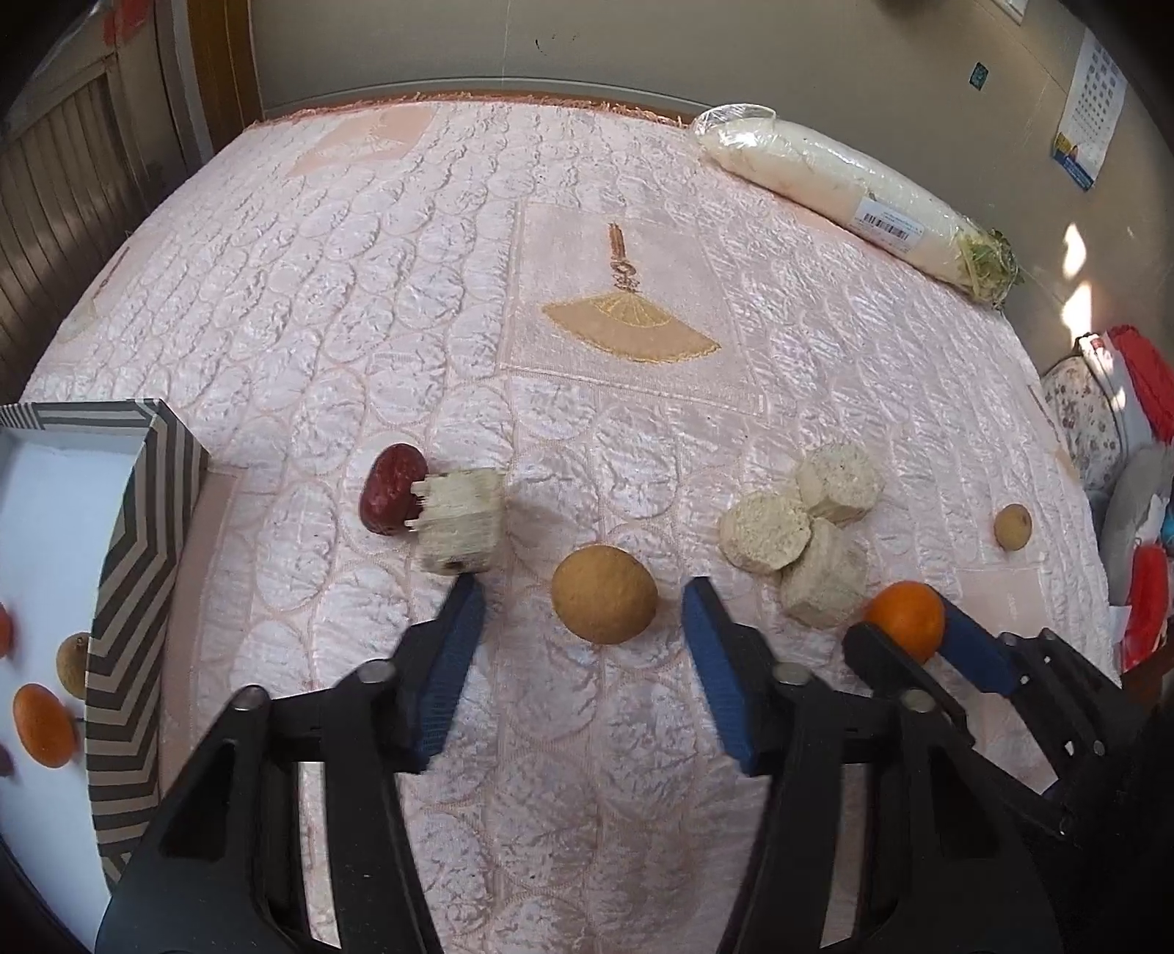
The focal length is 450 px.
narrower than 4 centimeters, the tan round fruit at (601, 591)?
Yes.
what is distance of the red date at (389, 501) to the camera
Approximately 11.8 centimeters.
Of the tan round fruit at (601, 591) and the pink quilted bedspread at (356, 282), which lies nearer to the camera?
The tan round fruit.
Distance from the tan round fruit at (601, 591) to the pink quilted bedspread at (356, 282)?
Approximately 17.3 centimeters.
